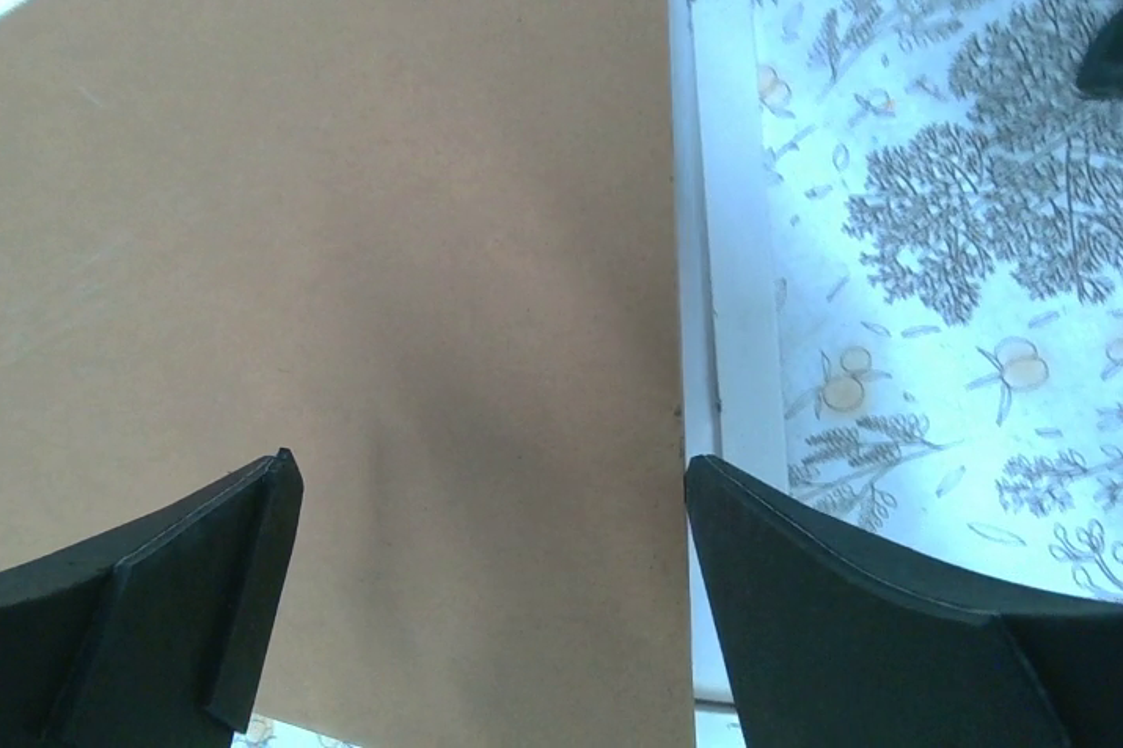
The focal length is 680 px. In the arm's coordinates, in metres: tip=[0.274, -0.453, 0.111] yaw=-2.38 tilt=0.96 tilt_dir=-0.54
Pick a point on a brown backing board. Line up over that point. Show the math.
Brown backing board: pixel (305, 201)
Where the gripper would land: (574, 443)
Error right in the image: about -0.108 m
Error up in the image: about 0.091 m
Image right, in the arm's axes = (cos(yaw), sin(yaw)) = (cos(-2.38), sin(-2.38)) = (-0.724, -0.690)
Image up, in the arm's axes = (-sin(yaw), cos(yaw)) = (0.690, -0.724)
Move = error right * image right + error up * image up = -0.108 * (-0.724, -0.690) + 0.091 * (0.690, -0.724) = (0.141, 0.009) m
Target = tip + move = (0.274, -0.453) + (0.141, 0.009) = (0.415, -0.444) m
Distance to move = sqrt(0.141^2 + 0.009^2) = 0.141 m
Lined up before the move (within 0.02 m)? 0.141 >= 0.02, so no
